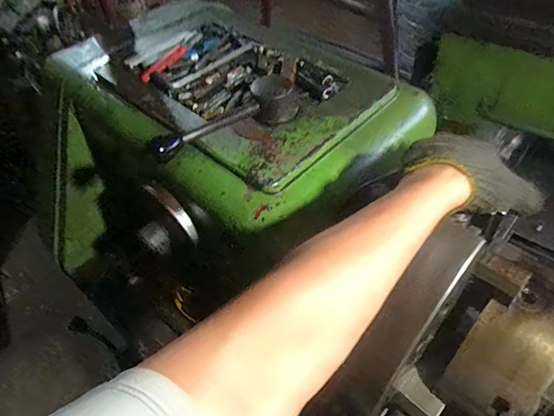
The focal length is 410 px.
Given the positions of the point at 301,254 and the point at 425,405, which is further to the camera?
the point at 425,405

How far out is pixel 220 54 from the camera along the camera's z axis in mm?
693

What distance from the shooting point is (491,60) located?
135.3 cm

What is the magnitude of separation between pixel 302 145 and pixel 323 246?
0.878 feet

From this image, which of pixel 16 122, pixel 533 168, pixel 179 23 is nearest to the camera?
pixel 179 23

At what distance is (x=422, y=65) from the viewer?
153.0 centimetres

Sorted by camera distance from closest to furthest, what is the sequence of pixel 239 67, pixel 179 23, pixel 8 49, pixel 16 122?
pixel 239 67, pixel 179 23, pixel 16 122, pixel 8 49

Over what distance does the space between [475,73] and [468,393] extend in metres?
1.288

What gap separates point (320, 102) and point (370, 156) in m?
0.111

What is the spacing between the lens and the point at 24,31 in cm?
197.3

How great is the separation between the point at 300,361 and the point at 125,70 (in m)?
0.611

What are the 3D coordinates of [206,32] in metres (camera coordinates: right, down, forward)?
(-0.127, -0.321, 0.755)

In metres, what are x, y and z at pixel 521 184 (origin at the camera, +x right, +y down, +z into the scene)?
(0.233, -0.023, 0.370)

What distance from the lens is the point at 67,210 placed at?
862mm

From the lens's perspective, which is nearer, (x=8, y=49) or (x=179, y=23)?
(x=179, y=23)

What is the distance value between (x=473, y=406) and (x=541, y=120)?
135.6cm

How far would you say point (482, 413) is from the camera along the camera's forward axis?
1.365 ft

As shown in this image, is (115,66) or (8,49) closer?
(115,66)

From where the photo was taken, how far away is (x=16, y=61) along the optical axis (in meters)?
2.194

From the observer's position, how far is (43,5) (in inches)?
76.43

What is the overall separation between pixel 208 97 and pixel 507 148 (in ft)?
4.113

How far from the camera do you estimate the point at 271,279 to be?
27.0cm

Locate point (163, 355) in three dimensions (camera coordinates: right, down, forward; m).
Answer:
(-0.066, 0.086, 0.244)
